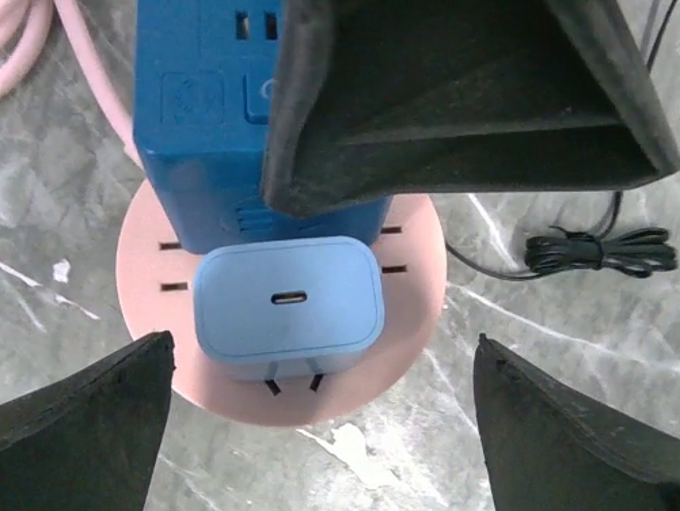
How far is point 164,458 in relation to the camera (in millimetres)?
217

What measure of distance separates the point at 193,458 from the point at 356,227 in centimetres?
12.2

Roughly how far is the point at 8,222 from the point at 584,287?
0.22 m

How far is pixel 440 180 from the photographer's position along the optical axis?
0.11 meters

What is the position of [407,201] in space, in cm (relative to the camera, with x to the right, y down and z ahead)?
(2.0, -1.6, 17.4)

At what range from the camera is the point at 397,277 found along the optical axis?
0.17m

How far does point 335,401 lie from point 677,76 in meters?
0.20

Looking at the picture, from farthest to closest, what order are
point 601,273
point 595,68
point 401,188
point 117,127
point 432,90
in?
point 601,273 > point 117,127 > point 401,188 > point 432,90 > point 595,68

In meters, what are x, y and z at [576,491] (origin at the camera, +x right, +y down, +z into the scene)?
(0.033, 0.033, 0.081)

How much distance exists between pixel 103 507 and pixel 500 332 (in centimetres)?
16.8

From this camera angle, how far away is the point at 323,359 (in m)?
0.13

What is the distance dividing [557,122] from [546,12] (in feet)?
0.05

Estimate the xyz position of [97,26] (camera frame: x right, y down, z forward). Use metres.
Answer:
(-0.090, -0.085, 0.220)

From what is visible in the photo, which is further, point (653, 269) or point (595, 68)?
point (653, 269)

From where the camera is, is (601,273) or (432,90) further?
(601,273)

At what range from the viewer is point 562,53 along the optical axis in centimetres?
7.9

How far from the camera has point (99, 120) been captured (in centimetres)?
21.9

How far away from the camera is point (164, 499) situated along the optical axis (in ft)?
0.71

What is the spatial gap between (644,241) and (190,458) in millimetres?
195

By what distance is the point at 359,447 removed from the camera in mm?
225

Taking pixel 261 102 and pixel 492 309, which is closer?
pixel 261 102

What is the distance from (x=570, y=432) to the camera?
0.09 m

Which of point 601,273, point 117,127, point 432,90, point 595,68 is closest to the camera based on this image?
point 595,68
